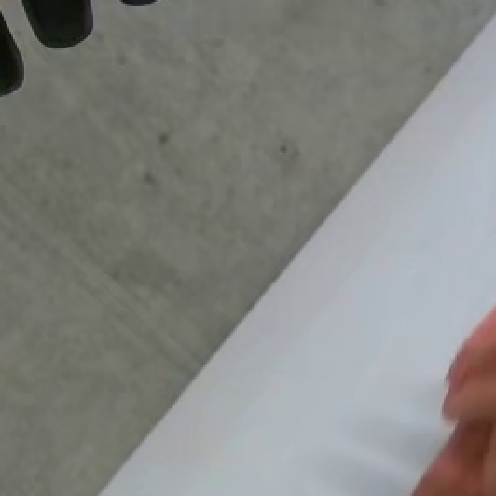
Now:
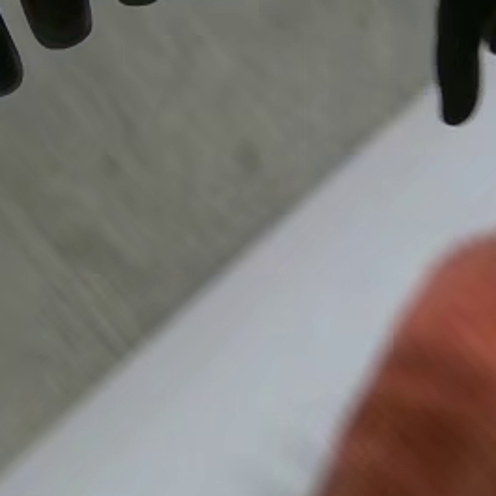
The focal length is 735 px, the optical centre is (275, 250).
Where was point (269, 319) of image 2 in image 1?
[334, 308]
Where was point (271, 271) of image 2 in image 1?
[328, 262]
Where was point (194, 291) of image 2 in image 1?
[254, 297]
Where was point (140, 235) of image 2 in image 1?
[192, 249]
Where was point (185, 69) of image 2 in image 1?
[211, 77]
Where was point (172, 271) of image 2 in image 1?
[229, 279]
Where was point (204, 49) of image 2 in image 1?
[226, 54]
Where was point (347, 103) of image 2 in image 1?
[379, 85]
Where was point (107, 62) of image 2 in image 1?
[133, 82]
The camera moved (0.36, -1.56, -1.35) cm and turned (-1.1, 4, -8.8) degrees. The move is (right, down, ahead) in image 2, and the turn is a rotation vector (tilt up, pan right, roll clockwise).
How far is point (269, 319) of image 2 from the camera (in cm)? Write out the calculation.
Match in image 1: (334, 308)
Lens distortion: small
Without the rotation = (334, 308) rotated by (1.1, -4, 8.8) degrees = (274, 298)
Shift in y = 298 - 319 = -21 px
Pixels from centre = 298 - 250 = 48 px
Depth = (focal length × move down - pixels from centre × move ahead) / shift = (735 × (-1.56) - 48 × (-1.35)) / (-21) = (-1146.6 - (-64.8)) / (-21) = -1081.8 / (-21) = 51.5 cm
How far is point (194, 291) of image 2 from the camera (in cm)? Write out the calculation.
Match in image 1: (254, 297)
Lens distortion: small
Without the rotation = (254, 297) rotated by (1.1, -4, 8.8) degrees = (197, 275)
Shift in y = 275 - 291 = -16 px
Pixels from centre = 275 - 250 = 25 px
Depth = (focal length × move down - pixels from centre × move ahead) / shift = (735 × (-1.56) - 25 × (-1.35)) / (-16) = (-1146.6 - (-33.75)) / (-16) = -1112.85 / (-16) = 69.6 cm
